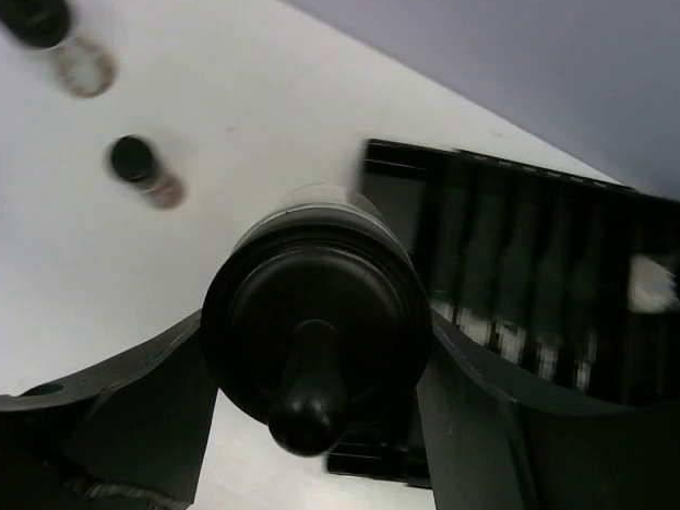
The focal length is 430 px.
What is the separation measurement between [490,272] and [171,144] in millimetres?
367

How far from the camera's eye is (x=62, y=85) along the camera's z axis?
0.45 metres

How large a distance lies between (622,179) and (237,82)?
18.25 inches

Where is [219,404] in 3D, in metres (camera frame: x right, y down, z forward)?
(-0.122, 0.152, 0.428)

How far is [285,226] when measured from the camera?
109 millimetres

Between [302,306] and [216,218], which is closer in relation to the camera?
[302,306]

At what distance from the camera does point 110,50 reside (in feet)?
1.51

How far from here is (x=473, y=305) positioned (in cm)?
44.8

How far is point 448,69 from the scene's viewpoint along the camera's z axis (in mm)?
495

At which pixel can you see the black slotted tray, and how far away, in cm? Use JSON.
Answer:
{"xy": [513, 267], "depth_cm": 46.0}

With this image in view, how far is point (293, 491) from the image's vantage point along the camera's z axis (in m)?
0.42

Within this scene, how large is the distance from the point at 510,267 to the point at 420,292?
1.257 ft

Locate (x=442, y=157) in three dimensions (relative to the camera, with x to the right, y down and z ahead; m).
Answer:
(0.104, -0.099, 0.436)

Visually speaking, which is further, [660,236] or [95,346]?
[660,236]

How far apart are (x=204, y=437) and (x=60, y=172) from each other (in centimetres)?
43.1

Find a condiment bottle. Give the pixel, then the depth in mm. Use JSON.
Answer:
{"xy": [317, 288], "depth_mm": 108}

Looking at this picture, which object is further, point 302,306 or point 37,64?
point 37,64

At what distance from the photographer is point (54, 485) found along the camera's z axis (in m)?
0.06

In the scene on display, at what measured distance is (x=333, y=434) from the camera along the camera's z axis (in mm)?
80
